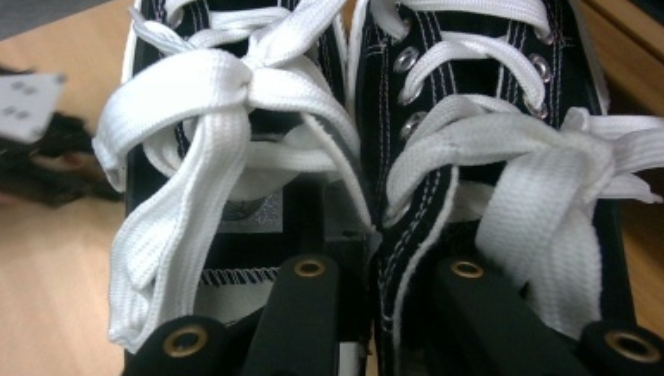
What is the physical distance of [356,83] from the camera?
0.129 meters

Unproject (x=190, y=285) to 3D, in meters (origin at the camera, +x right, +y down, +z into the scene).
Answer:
(-0.033, 0.023, 0.087)

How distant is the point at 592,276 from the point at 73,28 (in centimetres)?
56.4

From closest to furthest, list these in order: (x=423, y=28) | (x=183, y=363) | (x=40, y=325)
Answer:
(x=183, y=363) < (x=423, y=28) < (x=40, y=325)

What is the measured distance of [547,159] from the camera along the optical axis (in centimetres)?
7.9

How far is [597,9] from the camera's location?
248mm

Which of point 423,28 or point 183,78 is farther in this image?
point 423,28

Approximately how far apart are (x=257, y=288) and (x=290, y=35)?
7.4 cm

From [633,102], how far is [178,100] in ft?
0.901

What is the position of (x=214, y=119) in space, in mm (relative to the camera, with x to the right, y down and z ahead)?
(-25, -14, 80)

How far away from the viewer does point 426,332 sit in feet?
0.257

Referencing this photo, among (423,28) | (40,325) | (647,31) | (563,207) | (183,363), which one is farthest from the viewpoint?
(40,325)

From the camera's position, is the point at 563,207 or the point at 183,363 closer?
the point at 183,363

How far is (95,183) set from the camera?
1.112 ft

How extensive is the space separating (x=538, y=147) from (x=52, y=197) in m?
0.363

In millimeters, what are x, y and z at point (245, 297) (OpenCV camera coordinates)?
(-27, 34, 115)

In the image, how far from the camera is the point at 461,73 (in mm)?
108

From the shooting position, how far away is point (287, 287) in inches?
2.74

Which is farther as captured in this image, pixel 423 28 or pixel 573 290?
pixel 423 28

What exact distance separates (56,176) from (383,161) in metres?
0.315

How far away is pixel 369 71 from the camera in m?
0.123

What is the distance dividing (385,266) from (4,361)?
0.376 metres

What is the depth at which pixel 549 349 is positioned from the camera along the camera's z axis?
2.12 inches
